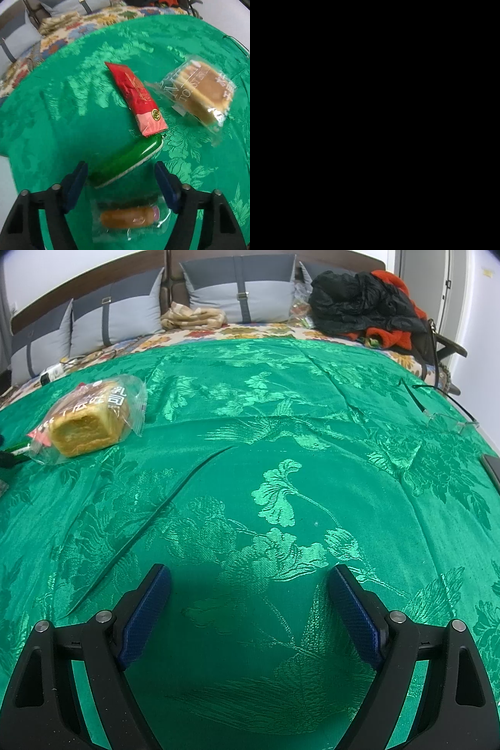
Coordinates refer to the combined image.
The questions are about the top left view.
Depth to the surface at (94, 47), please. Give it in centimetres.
23.2 centimetres
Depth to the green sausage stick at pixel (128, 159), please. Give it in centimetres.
11.9 centimetres
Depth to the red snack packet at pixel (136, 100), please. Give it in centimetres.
14.0 centimetres
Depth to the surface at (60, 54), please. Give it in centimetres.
24.7 centimetres
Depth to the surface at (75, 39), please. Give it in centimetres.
42.1 centimetres
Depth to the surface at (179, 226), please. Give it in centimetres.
3.8 centimetres
